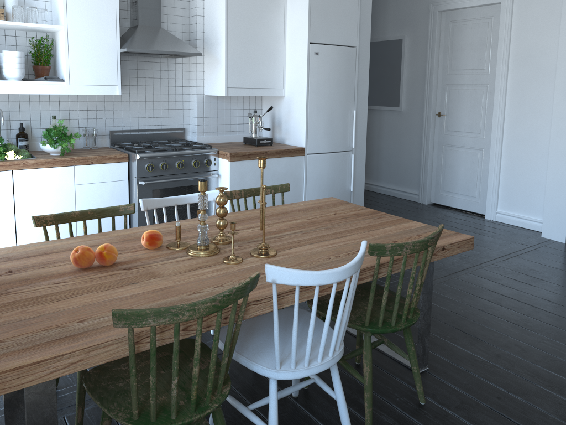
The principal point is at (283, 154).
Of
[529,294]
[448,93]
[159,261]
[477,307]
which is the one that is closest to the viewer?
[159,261]

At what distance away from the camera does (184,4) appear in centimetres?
445

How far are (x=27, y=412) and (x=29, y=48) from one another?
311 cm

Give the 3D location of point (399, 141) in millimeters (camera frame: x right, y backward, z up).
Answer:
(1538, -6402, 171)

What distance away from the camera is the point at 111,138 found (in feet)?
13.7

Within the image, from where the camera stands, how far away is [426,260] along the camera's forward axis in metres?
2.06

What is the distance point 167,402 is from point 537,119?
4.67 metres

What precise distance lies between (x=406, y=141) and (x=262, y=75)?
2655 millimetres

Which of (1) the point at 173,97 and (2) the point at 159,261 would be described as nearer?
(2) the point at 159,261

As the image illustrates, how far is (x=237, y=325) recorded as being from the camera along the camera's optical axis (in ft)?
5.02

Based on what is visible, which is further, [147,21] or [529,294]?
[147,21]

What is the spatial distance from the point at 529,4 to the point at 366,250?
4.05 m

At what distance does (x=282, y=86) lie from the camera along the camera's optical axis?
15.0ft

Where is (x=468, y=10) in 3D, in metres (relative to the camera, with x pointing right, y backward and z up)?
(2.12, -5.54, 1.64)

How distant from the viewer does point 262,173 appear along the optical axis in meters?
2.01

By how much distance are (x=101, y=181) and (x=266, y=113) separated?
1.80 metres

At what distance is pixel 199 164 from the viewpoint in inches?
157

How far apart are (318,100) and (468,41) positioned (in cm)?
229

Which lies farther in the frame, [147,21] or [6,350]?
[147,21]

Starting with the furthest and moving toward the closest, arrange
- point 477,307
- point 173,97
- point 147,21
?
point 173,97, point 147,21, point 477,307

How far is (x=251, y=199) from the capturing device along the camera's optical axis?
4134 mm

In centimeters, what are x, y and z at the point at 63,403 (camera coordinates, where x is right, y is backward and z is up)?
(-97, -215, -110)

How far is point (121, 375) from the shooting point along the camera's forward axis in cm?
162
